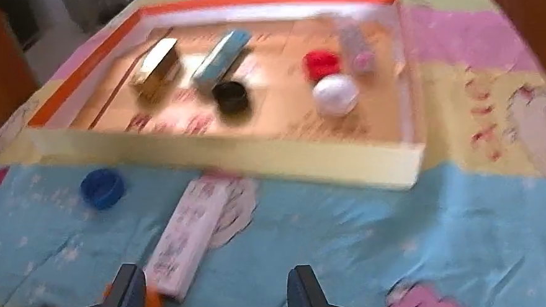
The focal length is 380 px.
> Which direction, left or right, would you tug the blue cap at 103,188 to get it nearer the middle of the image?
right
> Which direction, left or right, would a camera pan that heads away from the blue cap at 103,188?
right
